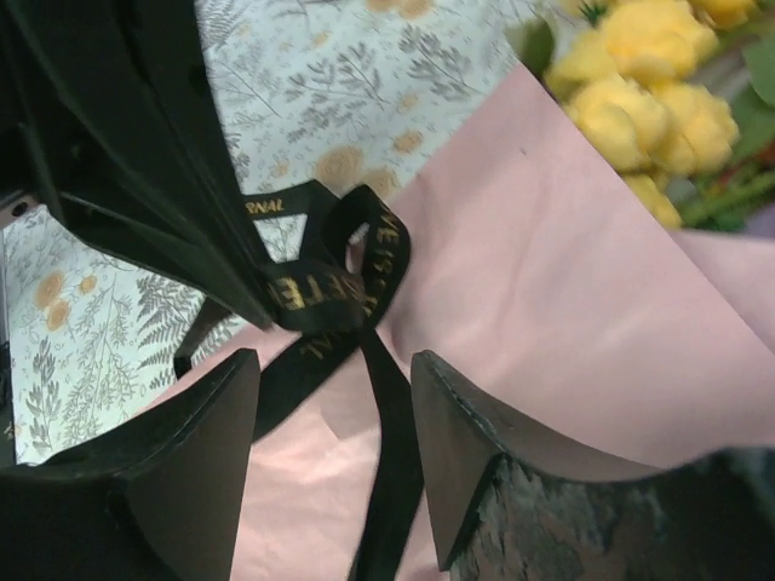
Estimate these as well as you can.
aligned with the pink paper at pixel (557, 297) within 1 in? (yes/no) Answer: no
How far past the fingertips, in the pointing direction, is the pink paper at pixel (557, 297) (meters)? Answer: Still 0.044 m.
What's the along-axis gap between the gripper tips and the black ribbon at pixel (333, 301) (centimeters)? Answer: About 2.6 cm along the axis.
